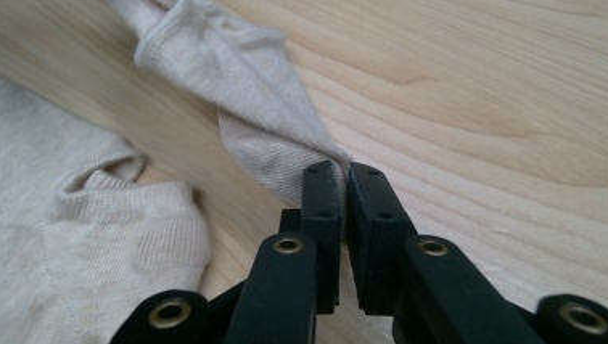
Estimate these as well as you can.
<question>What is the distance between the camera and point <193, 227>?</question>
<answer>About 11.2 centimeters</answer>
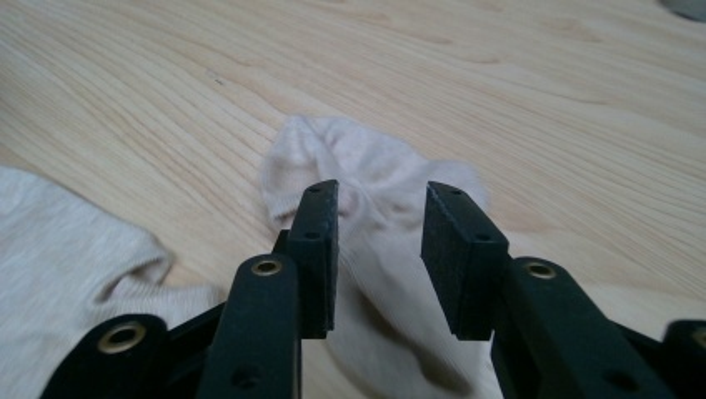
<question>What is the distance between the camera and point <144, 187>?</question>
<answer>About 16.6 centimeters</answer>
